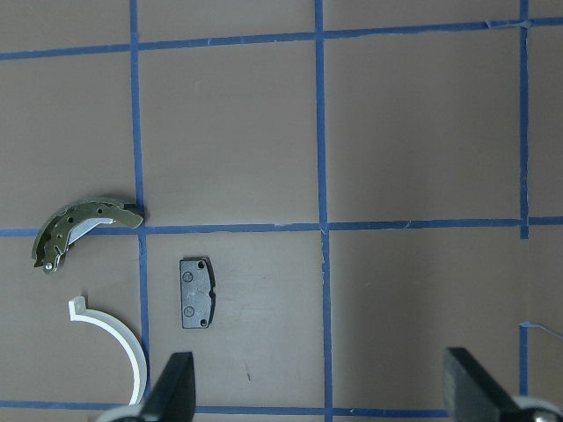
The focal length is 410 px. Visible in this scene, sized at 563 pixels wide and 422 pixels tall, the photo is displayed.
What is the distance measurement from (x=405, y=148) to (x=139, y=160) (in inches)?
13.37

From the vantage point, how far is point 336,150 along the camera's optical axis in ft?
1.676

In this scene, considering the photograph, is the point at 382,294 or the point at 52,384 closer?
the point at 382,294

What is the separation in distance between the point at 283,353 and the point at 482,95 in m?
0.405

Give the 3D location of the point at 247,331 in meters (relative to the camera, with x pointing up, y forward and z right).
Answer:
(-0.154, 0.529, -0.047)

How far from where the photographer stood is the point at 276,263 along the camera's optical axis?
523mm

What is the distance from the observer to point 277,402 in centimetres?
52.9

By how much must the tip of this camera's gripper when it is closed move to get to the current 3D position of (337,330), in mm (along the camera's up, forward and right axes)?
(-92, 359, 56)

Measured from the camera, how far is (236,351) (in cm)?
53.1

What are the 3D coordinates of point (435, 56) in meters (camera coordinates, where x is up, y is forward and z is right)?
(0.190, 0.496, 0.185)

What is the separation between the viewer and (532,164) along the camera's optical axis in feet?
1.613

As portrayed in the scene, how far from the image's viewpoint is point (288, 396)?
1.730 ft

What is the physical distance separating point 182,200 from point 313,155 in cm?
17.9

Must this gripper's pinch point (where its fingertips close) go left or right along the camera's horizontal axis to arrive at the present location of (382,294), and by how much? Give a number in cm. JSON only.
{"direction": "right", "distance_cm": 11.1}

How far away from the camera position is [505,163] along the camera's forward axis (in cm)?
49.4

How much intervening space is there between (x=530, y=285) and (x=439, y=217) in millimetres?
137

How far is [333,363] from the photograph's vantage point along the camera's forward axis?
521 mm

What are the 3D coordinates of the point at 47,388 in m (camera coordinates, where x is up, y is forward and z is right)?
(-0.240, 0.556, -0.323)

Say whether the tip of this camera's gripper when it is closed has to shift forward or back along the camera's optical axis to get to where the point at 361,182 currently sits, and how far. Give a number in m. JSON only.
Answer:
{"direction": "forward", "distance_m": 0.350}

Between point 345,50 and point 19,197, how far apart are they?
1.542ft

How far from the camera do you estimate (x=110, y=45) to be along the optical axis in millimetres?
530

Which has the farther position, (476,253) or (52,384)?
(52,384)

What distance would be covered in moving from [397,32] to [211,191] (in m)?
0.303

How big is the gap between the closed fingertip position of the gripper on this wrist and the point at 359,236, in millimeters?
363

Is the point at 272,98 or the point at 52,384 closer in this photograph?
the point at 272,98
